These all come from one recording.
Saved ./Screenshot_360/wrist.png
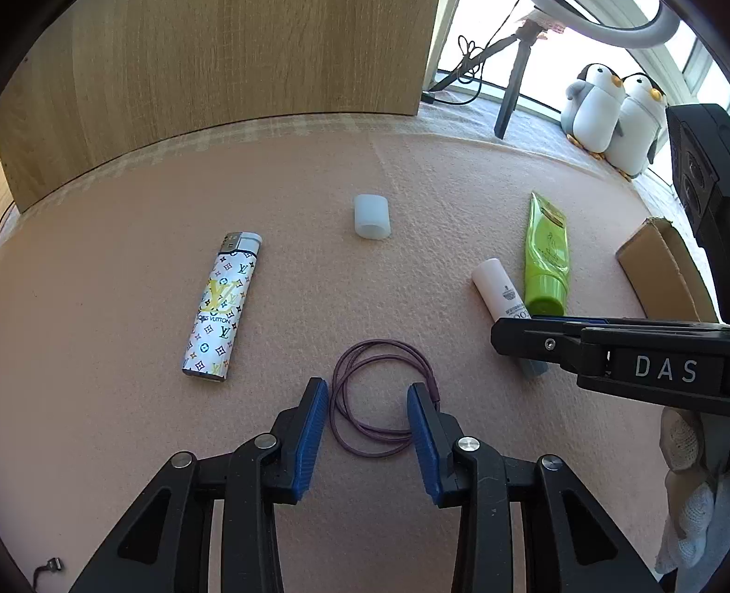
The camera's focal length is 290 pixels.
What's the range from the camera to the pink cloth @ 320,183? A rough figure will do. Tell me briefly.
It's 193 millimeters away.
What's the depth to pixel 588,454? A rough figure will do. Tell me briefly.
Approximately 121 millimeters.
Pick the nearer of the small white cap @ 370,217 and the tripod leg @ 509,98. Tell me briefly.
The small white cap is closer.
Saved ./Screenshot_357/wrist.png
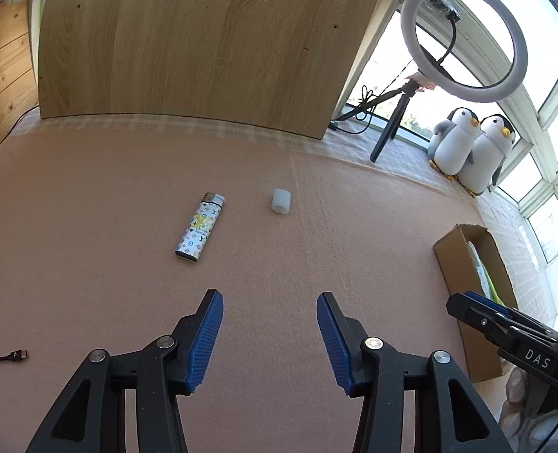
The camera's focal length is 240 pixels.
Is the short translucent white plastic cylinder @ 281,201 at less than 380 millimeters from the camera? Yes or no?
Yes.
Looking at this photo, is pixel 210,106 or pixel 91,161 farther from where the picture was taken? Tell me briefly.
Pixel 210,106 is the farther one.
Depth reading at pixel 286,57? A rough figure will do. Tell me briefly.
It's 309 millimeters away.
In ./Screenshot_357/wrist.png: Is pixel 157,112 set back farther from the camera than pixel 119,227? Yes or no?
Yes.
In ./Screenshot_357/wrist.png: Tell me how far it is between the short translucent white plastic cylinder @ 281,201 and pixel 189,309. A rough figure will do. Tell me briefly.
Just about 159 millimeters.
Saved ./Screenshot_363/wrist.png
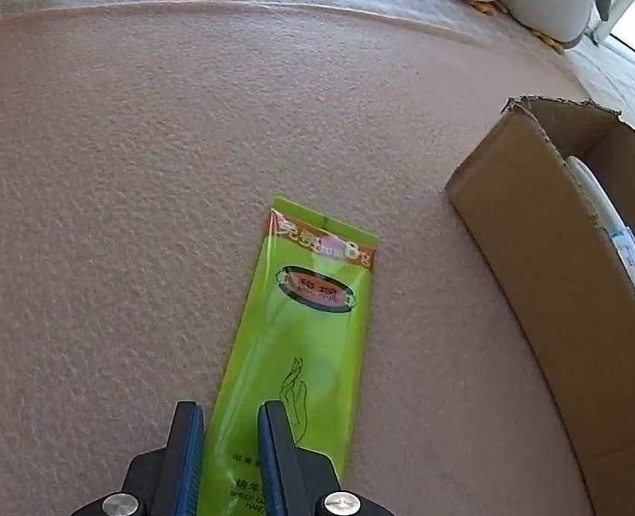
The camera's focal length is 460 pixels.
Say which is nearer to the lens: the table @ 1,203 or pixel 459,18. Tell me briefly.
That's the table @ 1,203.
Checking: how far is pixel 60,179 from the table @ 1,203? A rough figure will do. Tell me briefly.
I get 24 millimeters.
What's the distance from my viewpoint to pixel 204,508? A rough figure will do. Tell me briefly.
105 millimeters, roughly.
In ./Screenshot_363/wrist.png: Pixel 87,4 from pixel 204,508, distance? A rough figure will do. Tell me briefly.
Around 266 millimeters.
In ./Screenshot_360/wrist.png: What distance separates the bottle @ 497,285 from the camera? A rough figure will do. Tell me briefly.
Looks like 154 millimeters.
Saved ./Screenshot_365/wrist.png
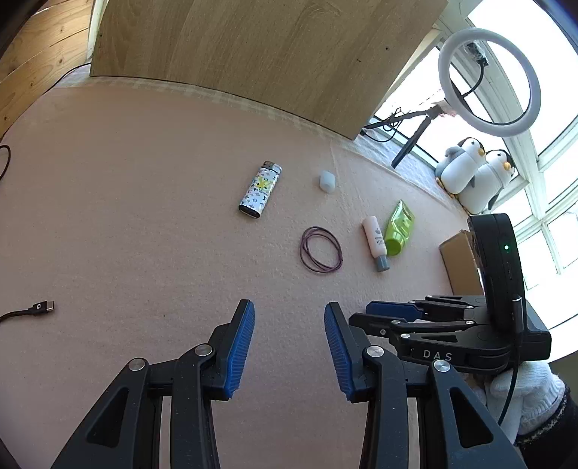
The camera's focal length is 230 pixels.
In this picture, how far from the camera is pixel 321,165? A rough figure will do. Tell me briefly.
Depth: 328 millimeters.
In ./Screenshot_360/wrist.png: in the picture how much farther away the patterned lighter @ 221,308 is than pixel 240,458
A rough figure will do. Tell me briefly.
Around 62 millimeters, I think.
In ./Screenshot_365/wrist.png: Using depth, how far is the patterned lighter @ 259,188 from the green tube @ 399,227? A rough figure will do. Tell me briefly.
Looks like 214 millimeters.
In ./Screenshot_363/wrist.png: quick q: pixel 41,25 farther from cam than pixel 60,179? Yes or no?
Yes.
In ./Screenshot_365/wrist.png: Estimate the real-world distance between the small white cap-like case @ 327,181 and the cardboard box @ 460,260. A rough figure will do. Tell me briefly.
Somewhere around 289 millimeters.
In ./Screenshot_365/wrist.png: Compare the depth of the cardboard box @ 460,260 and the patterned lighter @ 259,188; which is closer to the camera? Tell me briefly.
The patterned lighter is closer.
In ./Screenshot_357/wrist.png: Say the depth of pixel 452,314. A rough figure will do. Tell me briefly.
143 millimeters, roughly.
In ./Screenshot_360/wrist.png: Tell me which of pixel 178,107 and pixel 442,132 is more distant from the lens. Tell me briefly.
Pixel 442,132 is deeper.
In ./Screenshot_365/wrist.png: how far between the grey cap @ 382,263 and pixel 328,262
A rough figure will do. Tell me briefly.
They're about 76 millimeters apart.
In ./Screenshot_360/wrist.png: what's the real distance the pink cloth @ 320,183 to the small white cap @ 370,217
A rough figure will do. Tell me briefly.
Estimated: 56 millimeters.
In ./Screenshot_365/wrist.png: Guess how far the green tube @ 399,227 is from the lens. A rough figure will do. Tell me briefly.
That's 317 millimeters.
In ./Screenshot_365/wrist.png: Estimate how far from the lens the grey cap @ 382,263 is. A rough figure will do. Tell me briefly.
I'd estimate 265 millimeters.
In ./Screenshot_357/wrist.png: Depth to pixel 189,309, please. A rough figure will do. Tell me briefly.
About 190 millimeters from the camera.
